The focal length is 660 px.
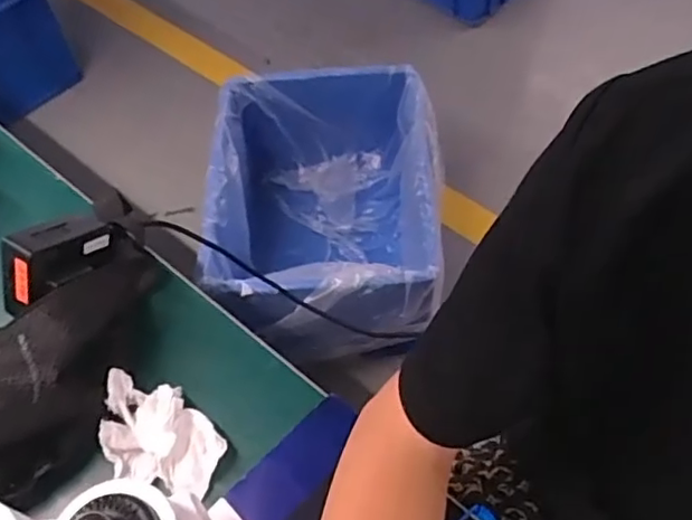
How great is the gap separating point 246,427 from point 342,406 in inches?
3.00

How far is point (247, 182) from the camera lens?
153.9 centimetres

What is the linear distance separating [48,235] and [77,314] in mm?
70

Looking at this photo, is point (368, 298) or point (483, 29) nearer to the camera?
point (368, 298)

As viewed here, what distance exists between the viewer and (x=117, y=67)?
5.931ft

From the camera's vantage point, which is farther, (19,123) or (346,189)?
(19,123)

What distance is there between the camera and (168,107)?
6.034 ft

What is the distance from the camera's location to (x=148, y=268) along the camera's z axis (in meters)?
0.561

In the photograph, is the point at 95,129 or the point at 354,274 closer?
the point at 354,274

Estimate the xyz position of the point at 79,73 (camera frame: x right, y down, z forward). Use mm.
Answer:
(-728, -511, 1798)

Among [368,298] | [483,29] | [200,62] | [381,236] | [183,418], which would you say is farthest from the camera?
[200,62]

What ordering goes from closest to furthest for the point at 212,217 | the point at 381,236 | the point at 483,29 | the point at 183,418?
the point at 183,418, the point at 212,217, the point at 381,236, the point at 483,29

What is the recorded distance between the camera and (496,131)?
179.6cm

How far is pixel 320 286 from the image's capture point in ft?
3.706

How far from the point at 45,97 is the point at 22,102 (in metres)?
0.057

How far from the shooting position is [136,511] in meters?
0.367

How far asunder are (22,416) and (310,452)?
0.665 feet

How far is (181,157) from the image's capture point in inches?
72.13

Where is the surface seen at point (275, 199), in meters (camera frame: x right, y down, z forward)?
(-0.171, -0.147, 1.596)

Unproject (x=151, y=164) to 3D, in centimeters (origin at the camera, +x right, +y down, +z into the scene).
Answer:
(-54.0, -26.4, 182.2)

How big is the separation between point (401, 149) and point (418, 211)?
32.4 centimetres

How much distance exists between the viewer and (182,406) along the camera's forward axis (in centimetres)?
49.6

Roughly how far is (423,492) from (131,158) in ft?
5.296
